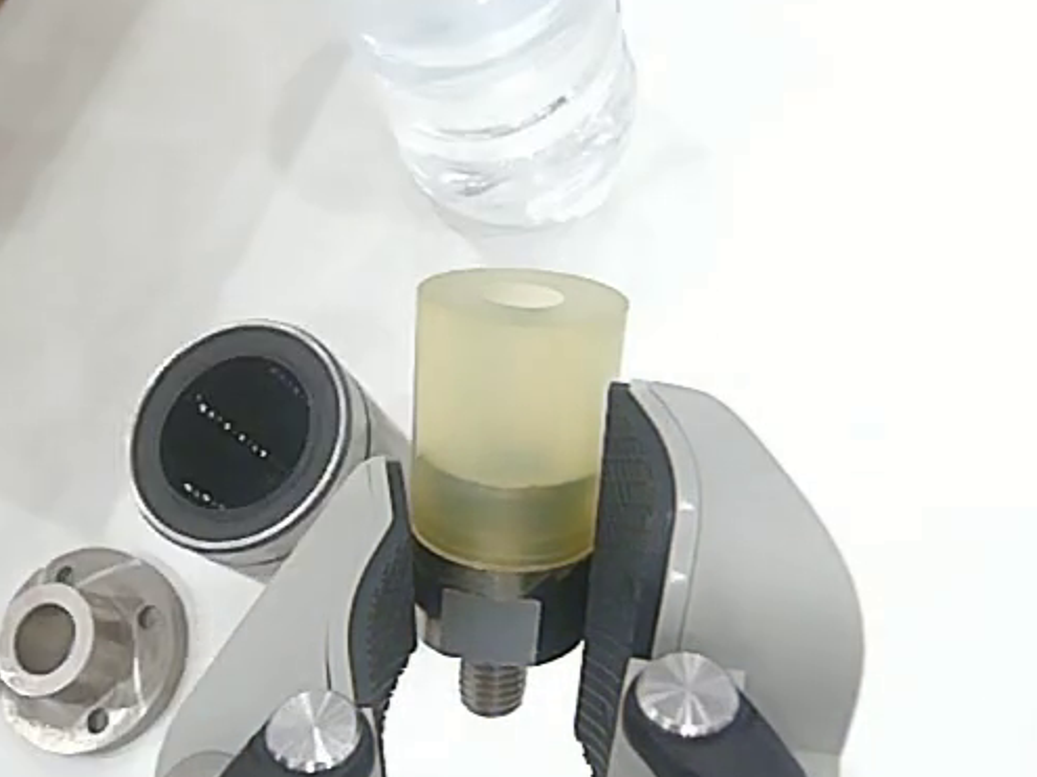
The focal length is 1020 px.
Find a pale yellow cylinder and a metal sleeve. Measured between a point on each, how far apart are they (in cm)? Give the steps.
Pale yellow cylinder: at (510, 411), depth ≈ 10.8 cm
Metal sleeve: at (246, 438), depth ≈ 22.7 cm
Gap across the image ≈ 5.8 cm
Depth gap = 22.7 − 10.8 = 11.9 cm
Distance = √(gap across the image² + depth gap²) = √(5.8² + 11.9²) = 13.2 cm
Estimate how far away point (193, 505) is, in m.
0.207
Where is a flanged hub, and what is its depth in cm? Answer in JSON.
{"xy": [84, 656], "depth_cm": 25.0}
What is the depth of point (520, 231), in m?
0.292
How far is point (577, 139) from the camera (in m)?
0.263
